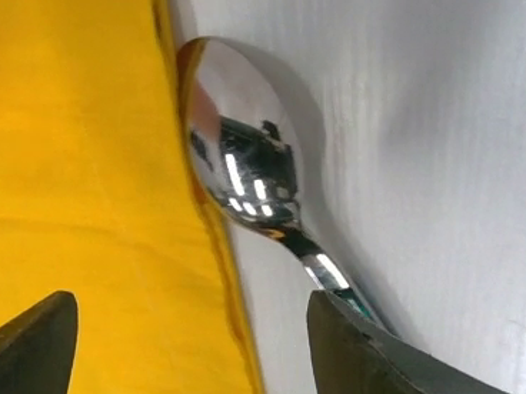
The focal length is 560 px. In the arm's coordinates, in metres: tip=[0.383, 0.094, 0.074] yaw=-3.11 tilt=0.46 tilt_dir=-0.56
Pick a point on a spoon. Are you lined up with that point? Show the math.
Spoon: at (243, 149)
Spot straight below the gripper: (243, 214)
Error right in the image ≈ -0.002 m
Error up in the image ≈ 0.023 m
Image right, in the arm's axes = (cos(yaw), sin(yaw)) = (cos(-3.11), sin(-3.11)) = (-1.000, -0.032)
Image up, in the arm's axes = (-sin(yaw), cos(yaw)) = (0.032, -1.000)
Move = error right × image right + error up × image up = -0.002 × (-1.000, -0.032) + 0.023 × (0.032, -1.000) = (0.003, -0.023) m
Goal = tip + move = (0.383, 0.094) + (0.003, -0.023) = (0.386, 0.071) m
Length of the move = √(0.003² + (-0.023)²) = 0.023 m
Lined up (within 0.02 m)? 0.023 ≥ 0.02, so no
